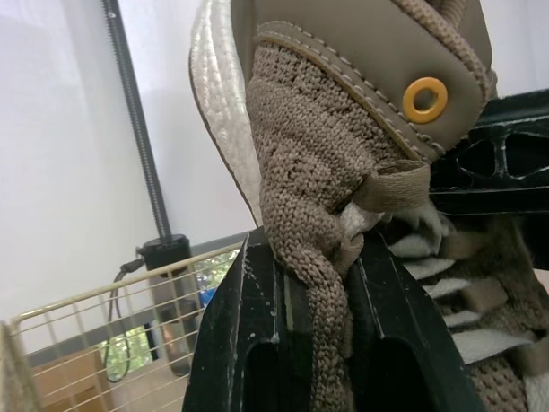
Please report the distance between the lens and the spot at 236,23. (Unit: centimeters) 10.9 cm, roughly.
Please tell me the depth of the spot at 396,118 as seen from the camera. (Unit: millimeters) 69 mm or so.
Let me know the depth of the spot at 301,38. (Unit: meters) 0.073 m, roughly.
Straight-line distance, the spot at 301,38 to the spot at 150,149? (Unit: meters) About 0.698 m apart.
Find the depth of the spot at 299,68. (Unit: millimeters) It's roughly 72 mm from the lens.
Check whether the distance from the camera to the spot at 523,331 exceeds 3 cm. Yes.
